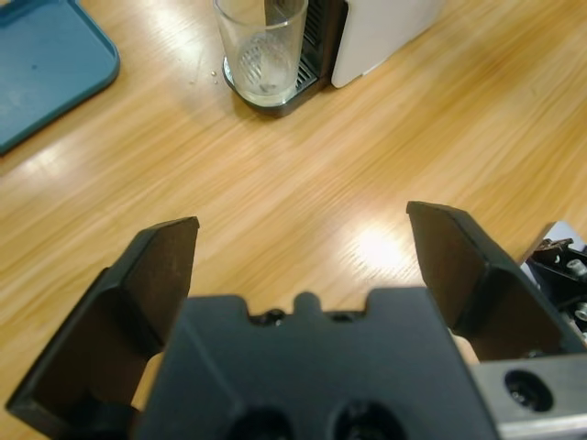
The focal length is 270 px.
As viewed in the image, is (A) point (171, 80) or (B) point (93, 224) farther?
(A) point (171, 80)

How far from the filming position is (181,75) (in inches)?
11.76

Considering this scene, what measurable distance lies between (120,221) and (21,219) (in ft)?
0.30

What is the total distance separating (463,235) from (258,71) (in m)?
0.23

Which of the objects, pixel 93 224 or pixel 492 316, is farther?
pixel 93 224

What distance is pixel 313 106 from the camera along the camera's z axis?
30.8 cm

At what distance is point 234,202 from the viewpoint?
0.907 ft

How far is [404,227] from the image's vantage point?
11.34 inches

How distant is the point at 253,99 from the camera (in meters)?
0.27

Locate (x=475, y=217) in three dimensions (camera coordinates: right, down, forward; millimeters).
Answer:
(193, -22, 298)

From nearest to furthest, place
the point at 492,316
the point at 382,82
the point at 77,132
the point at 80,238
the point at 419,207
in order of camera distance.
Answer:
the point at 492,316 → the point at 419,207 → the point at 80,238 → the point at 77,132 → the point at 382,82

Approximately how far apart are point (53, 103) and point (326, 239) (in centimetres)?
31.6

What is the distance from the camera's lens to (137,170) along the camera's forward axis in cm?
27.3

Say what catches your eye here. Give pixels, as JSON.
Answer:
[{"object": "small clear glass tumbler", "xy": [263, 50]}]

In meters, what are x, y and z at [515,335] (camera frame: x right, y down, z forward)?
(0.056, 0.026, 0.070)

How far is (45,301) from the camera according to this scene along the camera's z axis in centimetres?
24.0

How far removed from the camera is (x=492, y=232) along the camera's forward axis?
0.971ft

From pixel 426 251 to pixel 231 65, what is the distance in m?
0.24
